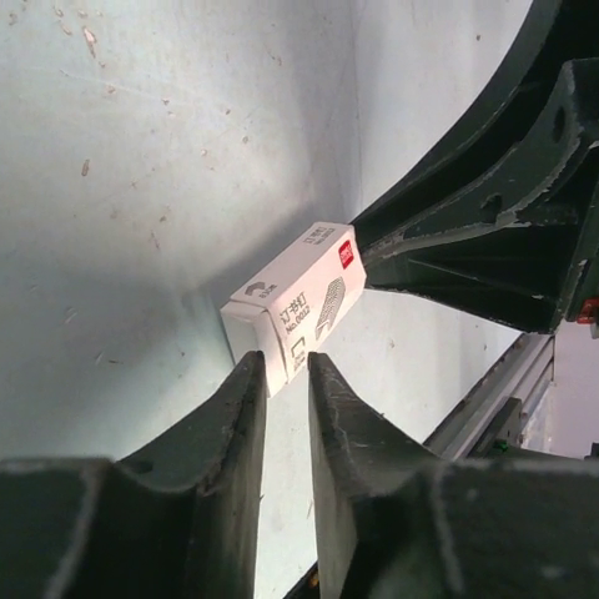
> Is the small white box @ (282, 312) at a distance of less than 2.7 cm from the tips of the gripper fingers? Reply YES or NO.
YES
